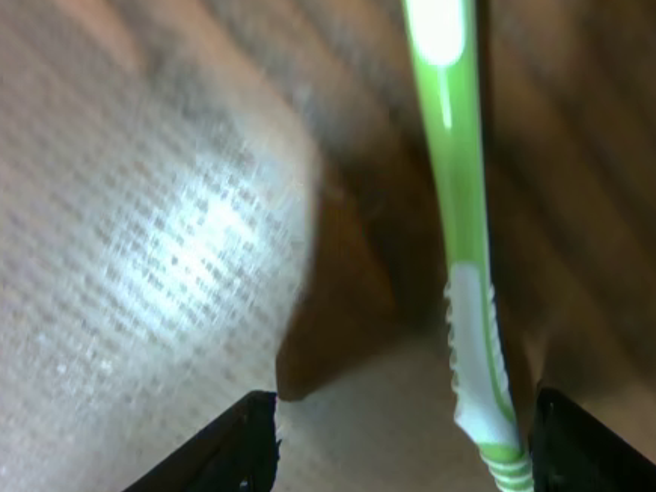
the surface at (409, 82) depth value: 8.1 centimetres.
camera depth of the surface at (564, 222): 8.4 centimetres.
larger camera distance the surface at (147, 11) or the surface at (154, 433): The surface at (154, 433).
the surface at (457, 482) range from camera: 10.7 centimetres.
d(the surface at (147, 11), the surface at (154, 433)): 8.5 centimetres.
